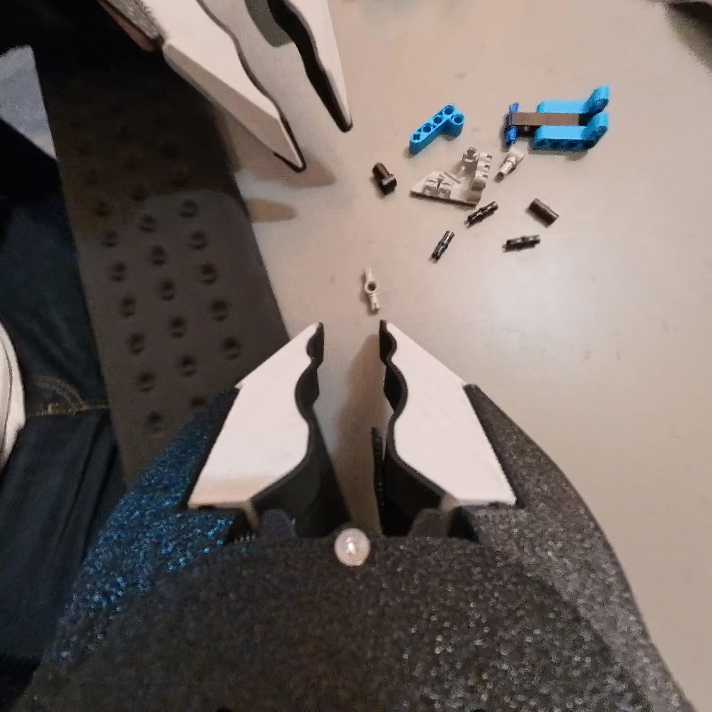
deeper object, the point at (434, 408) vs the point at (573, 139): the point at (573, 139)
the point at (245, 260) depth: 16.4 cm
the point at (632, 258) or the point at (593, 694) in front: the point at (593, 694)
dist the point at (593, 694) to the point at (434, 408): 5.6 cm
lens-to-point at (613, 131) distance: 16.6 cm
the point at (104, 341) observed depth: 15.8 cm
